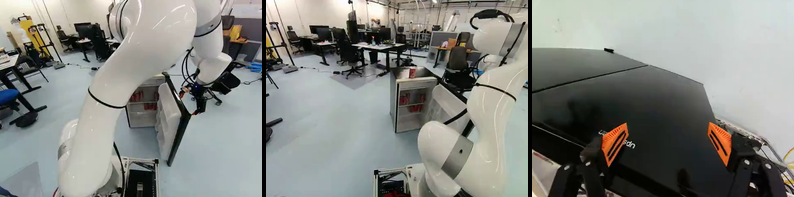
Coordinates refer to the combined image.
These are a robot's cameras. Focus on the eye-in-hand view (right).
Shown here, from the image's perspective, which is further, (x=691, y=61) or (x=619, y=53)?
(x=619, y=53)

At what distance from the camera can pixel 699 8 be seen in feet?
2.165

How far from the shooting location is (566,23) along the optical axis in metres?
0.948

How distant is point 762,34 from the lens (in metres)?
0.613

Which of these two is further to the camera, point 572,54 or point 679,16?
point 679,16

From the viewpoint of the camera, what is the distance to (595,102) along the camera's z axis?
0.272 metres

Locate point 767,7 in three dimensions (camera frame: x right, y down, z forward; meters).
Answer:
(0.621, -0.538, 0.561)

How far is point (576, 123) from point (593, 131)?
37 millimetres

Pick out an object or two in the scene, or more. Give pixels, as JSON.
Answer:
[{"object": "door", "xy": [655, 103]}]

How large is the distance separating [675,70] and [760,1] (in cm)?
64.6

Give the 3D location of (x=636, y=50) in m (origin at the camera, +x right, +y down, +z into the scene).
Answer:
(-0.217, -0.394, 0.868)

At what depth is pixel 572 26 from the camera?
0.948 m

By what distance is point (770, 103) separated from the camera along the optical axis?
72.7cm

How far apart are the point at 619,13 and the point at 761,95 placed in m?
1.232

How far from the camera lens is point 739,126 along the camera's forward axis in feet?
2.782

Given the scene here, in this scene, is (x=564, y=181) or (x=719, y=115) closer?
(x=564, y=181)

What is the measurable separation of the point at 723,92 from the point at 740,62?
234 mm

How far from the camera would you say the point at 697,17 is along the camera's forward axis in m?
0.680
